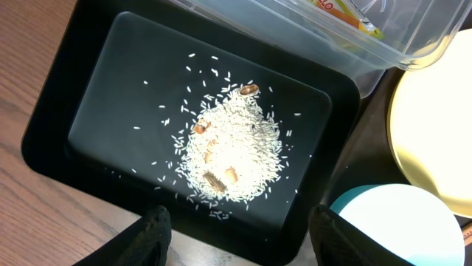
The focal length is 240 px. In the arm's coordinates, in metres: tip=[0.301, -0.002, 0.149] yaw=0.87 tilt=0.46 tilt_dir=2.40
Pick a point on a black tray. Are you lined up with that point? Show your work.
Black tray: pixel (87, 155)
Where the gripper would land: (233, 167)
Gap right in the picture ≈ -0.157 m
Gap up in the picture ≈ 0.010 m
Picture right, in the arm's axes = (cos(yaw), sin(yaw)) = (cos(0.87), sin(0.87)) = (0.645, 0.764)
Picture up, in the arm's axes = (-sin(yaw), cos(yaw)) = (-0.764, 0.645)
Move = gap right × picture right + gap up × picture up = -0.157 × (0.645, 0.764) + 0.010 × (-0.764, 0.645) = (-0.109, -0.113) m
Target = tip + move = (0.301, -0.002) + (-0.109, -0.113) = (0.192, -0.115) m
Distance to move = √((-0.109)² + (-0.113)²) = 0.157 m
Lined up (within 0.02 m)? 0.157 ≥ 0.02, so no
